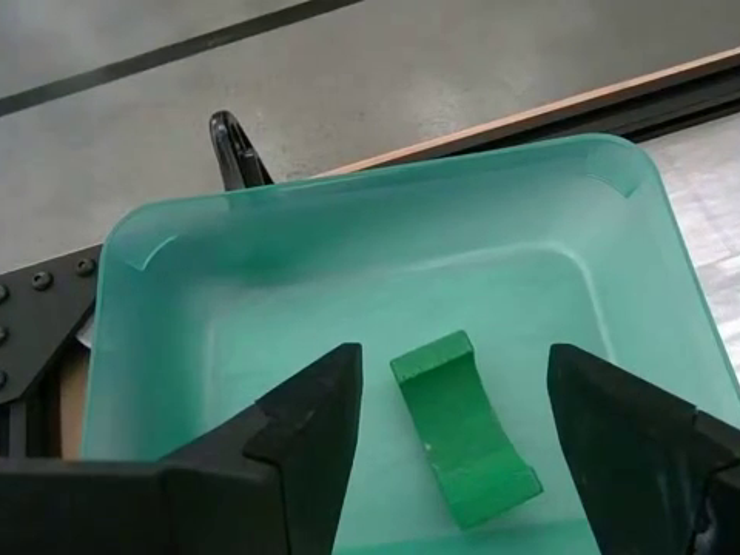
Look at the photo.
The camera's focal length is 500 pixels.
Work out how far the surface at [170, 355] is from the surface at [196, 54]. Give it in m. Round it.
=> 1.57
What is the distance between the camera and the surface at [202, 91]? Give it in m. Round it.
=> 1.47
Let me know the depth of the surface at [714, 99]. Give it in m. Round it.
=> 0.23
